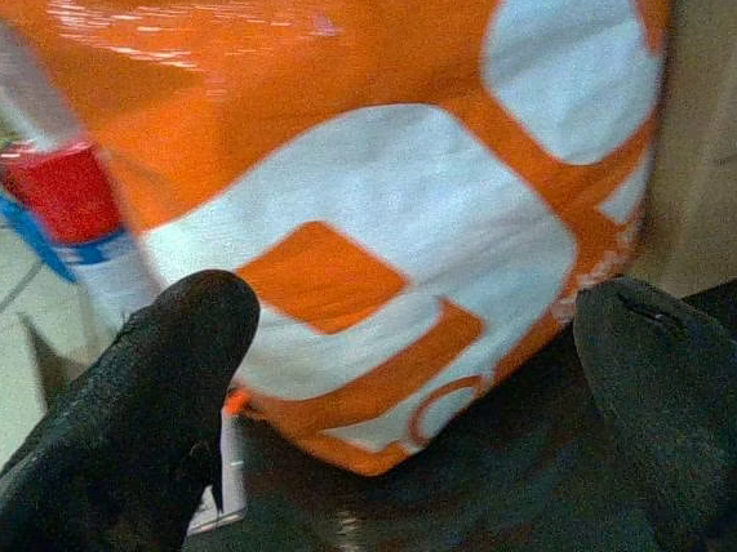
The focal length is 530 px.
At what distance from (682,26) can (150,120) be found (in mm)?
276

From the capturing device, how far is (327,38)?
0.179 m

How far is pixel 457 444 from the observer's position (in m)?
0.344

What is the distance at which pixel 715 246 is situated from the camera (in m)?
0.354

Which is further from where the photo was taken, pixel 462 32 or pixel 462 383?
pixel 462 383

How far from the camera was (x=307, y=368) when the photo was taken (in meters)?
0.270

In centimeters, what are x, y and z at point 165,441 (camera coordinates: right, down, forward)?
(-2.6, 2.1, 6.7)

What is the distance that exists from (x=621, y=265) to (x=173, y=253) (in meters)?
0.282

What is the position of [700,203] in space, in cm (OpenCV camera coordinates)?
(20.7, -4.5, 32.1)

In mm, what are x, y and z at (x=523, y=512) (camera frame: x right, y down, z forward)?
(91, 140, 311)

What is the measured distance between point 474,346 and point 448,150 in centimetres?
12.2

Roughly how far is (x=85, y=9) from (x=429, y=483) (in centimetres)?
30.2

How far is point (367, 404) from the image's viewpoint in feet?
0.954

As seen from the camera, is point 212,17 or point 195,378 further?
point 212,17

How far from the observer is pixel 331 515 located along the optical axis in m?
0.326

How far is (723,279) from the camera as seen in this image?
1.256ft

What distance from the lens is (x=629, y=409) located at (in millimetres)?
82

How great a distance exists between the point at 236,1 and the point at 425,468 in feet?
0.930

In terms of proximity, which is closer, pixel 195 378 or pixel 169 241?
pixel 195 378

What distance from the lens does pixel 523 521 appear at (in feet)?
1.009

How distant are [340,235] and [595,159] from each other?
13.9cm

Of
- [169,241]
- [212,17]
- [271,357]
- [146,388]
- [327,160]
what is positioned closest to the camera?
[146,388]

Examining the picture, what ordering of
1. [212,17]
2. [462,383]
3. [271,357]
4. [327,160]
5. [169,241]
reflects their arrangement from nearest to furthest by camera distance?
[212,17] < [327,160] < [169,241] < [271,357] < [462,383]
